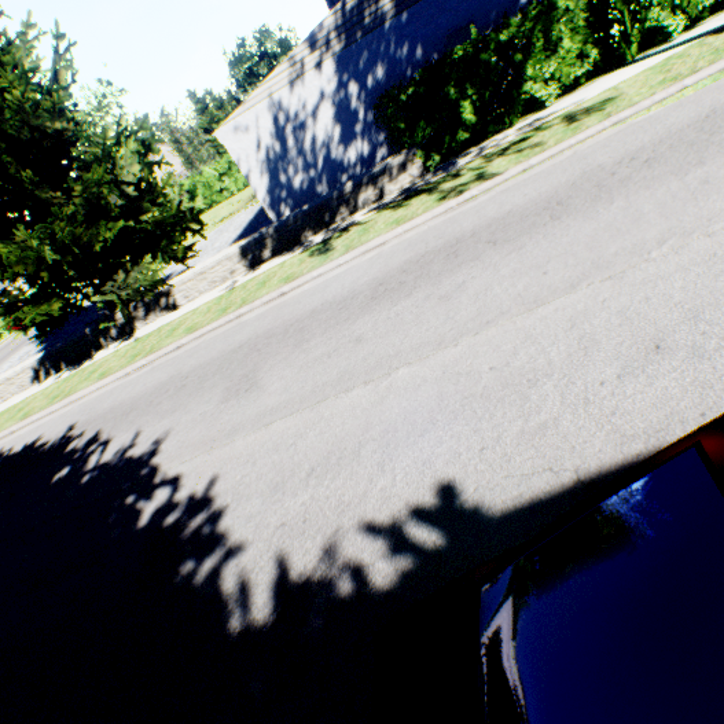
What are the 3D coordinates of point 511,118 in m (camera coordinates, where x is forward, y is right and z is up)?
(10.10, 3.56, 5.78)

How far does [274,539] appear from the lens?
3.87 meters

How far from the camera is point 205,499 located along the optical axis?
4.84 metres

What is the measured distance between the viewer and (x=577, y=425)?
10.5 feet

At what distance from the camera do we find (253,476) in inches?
186

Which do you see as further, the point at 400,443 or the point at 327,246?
the point at 327,246

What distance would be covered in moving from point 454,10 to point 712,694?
14958 millimetres

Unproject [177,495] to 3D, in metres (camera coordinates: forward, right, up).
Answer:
(5.18, -2.11, -1.52)

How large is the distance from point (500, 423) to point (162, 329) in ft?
34.0

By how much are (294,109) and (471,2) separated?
18.6 feet

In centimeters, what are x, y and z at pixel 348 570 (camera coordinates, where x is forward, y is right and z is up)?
(325, -10, -150)

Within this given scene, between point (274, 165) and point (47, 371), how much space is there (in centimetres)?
955

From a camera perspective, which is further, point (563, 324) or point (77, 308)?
point (77, 308)

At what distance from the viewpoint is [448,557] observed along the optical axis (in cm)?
294

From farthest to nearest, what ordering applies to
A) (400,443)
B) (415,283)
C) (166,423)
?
(166,423), (415,283), (400,443)

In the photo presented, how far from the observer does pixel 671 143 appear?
19.1 feet

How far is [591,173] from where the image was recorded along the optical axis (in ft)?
20.8

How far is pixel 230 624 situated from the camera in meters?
3.43

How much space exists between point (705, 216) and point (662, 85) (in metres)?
4.96

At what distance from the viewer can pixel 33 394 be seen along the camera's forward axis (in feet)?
43.2

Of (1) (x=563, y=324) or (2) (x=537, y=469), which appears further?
(1) (x=563, y=324)

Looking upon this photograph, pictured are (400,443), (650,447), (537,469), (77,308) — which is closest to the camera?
(650,447)

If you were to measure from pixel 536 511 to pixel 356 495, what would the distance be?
4.89 feet
